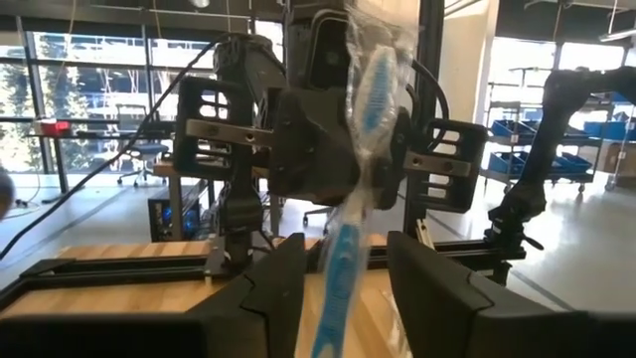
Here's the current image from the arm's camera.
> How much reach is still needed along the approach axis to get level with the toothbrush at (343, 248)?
1.2cm
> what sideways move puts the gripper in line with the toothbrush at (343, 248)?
left: 0.1cm
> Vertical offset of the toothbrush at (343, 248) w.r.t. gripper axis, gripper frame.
down: 1.1cm
